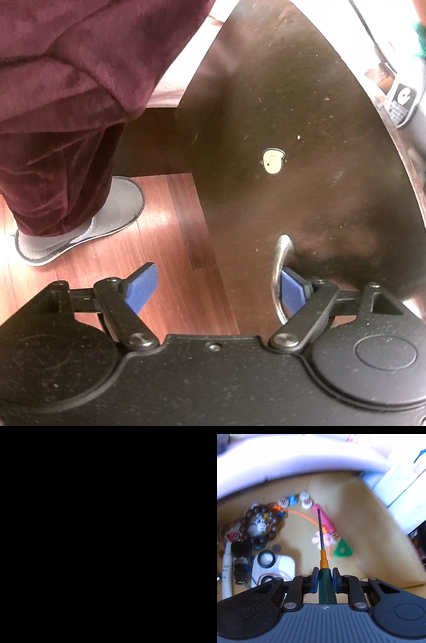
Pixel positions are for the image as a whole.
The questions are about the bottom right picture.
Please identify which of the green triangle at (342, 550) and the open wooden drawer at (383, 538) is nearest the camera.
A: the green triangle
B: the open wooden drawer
B
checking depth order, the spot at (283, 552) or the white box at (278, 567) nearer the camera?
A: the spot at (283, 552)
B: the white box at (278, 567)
B
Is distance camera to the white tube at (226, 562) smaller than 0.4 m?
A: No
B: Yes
B
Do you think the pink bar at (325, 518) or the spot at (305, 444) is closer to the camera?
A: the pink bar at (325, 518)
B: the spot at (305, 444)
B
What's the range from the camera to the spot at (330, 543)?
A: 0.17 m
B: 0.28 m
B
